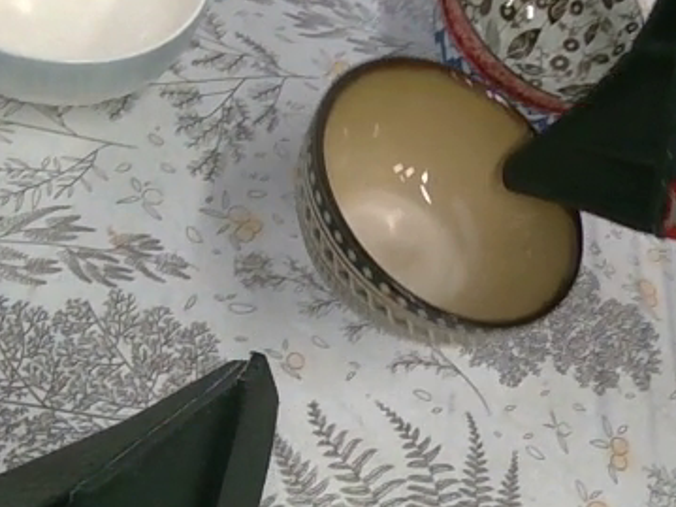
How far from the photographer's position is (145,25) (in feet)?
1.214

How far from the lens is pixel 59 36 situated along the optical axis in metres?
0.385

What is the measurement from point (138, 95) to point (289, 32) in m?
0.089

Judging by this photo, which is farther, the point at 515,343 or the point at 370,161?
the point at 515,343

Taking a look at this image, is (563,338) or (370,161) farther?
(563,338)

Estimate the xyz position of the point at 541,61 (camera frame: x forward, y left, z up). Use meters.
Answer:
(0.447, -0.115, 0.109)

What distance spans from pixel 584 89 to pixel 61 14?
26.0 cm

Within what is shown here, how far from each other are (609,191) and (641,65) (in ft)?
0.154

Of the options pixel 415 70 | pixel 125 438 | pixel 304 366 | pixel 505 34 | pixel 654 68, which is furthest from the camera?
pixel 505 34

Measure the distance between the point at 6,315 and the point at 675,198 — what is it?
249mm

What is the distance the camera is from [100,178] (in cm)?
36.7

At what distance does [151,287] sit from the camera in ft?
1.153

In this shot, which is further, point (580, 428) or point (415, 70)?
point (580, 428)

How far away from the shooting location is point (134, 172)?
373 millimetres

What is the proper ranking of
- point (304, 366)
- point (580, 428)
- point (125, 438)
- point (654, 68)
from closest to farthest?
point (125, 438), point (654, 68), point (304, 366), point (580, 428)

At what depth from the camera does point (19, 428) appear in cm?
31.5

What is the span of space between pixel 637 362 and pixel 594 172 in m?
0.155

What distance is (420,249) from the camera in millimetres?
320

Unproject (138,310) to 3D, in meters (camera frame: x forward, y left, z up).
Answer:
(0.346, 0.078, -0.023)

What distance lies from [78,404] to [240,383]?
0.692 ft

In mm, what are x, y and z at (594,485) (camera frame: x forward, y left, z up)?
(365, -120, -109)

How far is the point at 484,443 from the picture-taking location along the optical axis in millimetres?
360

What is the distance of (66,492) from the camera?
89 mm
